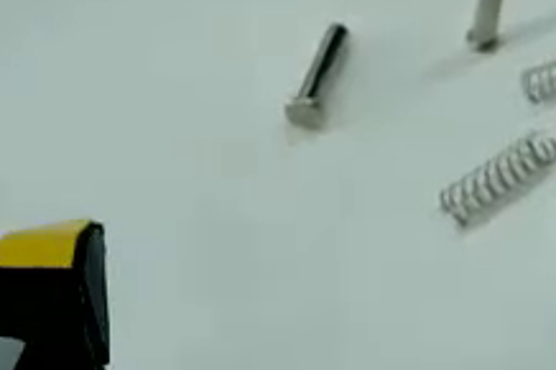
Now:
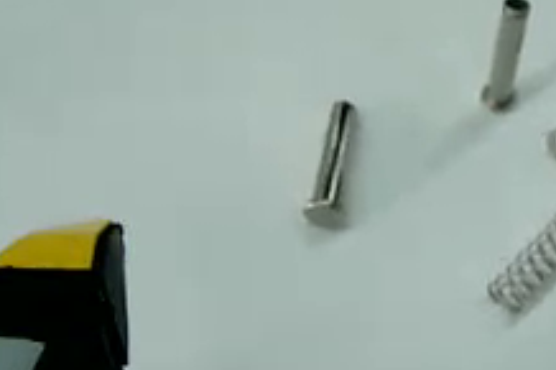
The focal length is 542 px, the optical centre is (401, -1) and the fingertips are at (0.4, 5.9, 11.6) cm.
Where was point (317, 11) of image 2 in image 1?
out of view
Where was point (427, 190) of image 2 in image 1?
[404, 108]
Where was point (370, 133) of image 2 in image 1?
[359, 54]
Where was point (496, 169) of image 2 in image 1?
[470, 99]
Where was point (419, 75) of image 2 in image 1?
[414, 14]
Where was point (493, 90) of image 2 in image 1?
[478, 32]
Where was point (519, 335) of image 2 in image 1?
[466, 246]
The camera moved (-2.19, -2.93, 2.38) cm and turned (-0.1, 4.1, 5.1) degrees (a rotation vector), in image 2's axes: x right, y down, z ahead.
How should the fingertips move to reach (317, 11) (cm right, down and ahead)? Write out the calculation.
Match in image 1: out of view, so can't triangulate
Depth by eye ≈ 30.3 cm
Right of the camera = (x - centre x) · depth / focal length = (317 - 401) · 30.3 / 542 = -4.7 cm
Down from the camera = (y - centre y) · depth / focal length = (11 - (-1)) · 30.3 / 542 = 0.7 cm
Offset = (right, down, depth) - fingertips = (-4.7, 0.7, 30.3) - (0.4, 5.9, 11.6) = (-5.1, -5.2, 18.7) cm
If I closed now, would that point be between the fingertips? no
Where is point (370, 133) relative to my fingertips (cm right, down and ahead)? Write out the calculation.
Match in image 1: (359, 54)
Lens distortion: small
With the camera's turn undone = (359, 54) rotated by (0.1, -4.1, -5.1) degrees = (325, 59)
Shift in y = 59 - 133 = -74 px
Pixels from centre = 59 - (-1) = 60 px
Depth = (focal length · move down - pixels from centre · move ahead) / shift = (542 · (-2.93) - 60 · 2.38) / (-74) = (-1588.06 - 142.8) / (-74) = -1730.86 / (-74) = 23.4 cm
Right of the camera = (x - centre x) · depth / focal length = (370 - 401) · 23.4 / 542 = -1.3 cm
Down from the camera = (y - centre y) · depth / focal length = (133 - (-1)) · 23.4 / 542 = 5.8 cm
Offset = (right, down, depth) - fingertips = (-1.3, 5.8, 23.4) - (0.4, 5.9, 11.6) = (-1.7, -0.1, 11.8) cm
If I closed now, would that point be between the fingertips? no
